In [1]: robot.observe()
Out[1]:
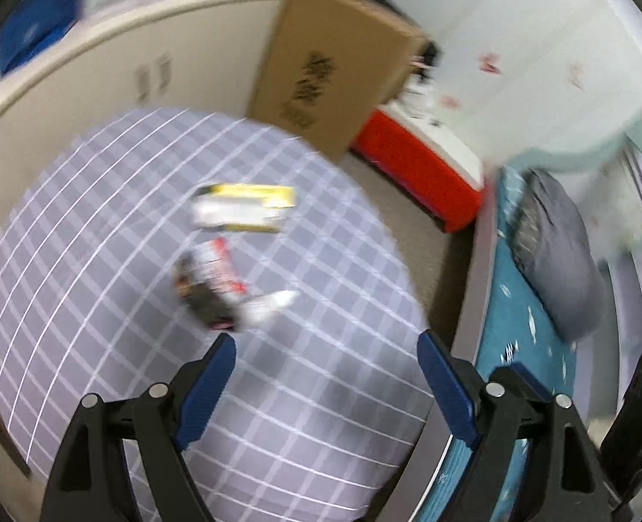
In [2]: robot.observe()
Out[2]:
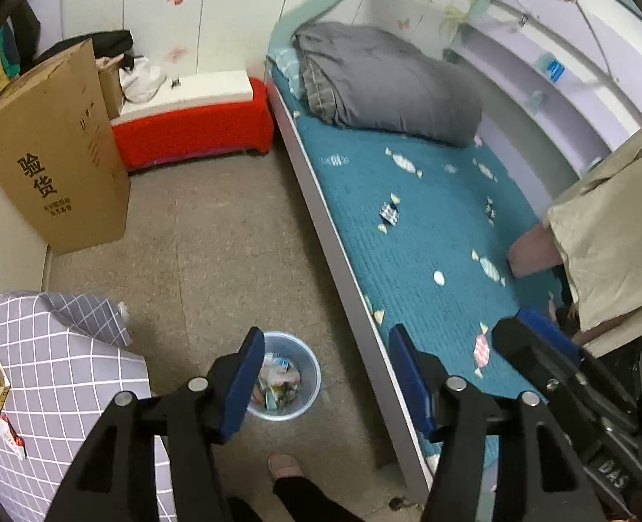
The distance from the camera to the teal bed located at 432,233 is 79.4 cm.
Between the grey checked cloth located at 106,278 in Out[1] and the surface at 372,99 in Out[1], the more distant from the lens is the surface at 372,99 in Out[1].
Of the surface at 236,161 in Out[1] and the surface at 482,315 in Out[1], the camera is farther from the surface at 482,315 in Out[1].
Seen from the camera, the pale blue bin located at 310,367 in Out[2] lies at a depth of 72.1 cm.
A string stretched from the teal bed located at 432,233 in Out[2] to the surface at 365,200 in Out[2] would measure 23.9 cm.
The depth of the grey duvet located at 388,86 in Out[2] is 81.6 cm.
